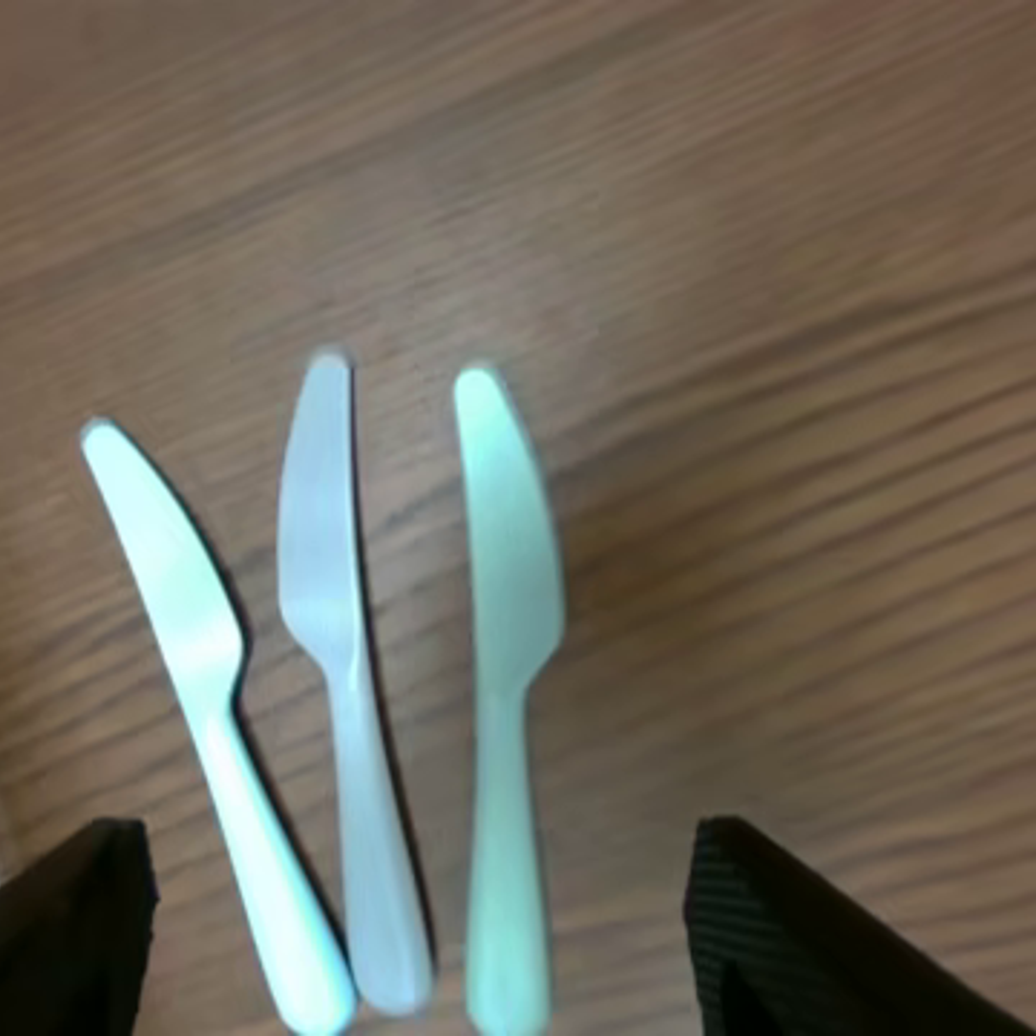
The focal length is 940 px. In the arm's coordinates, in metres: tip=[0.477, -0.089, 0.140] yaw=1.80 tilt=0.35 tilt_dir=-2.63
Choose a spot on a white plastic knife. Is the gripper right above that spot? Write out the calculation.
White plastic knife: pixel (519, 608)
Going straight down, the gripper lands at: (467, 599)
Error right in the picture ≈ 0.014 m
Error up in the picture ≈ -0.002 m
Picture right, in the arm's axes = (cos(yaw), sin(yaw)) = (cos(1.80), sin(1.80)) = (-0.227, 0.974)
Picture up, in the arm's axes = (-sin(yaw), cos(yaw)) = (-0.974, -0.227)
Move = error right * picture right + error up * picture up = 0.014 * (-0.227, 0.974) + (-0.002) * (-0.974, -0.227) = (-0.001, 0.014) m
Target = tip + move = (0.477, -0.089) + (-0.001, 0.014) = (0.476, -0.075) m
Length of the move = sqrt((-0.001)^2 + 0.014^2) = 0.014 m
Lined up (within 0.02 m)? 0.014 < 0.02, so yes
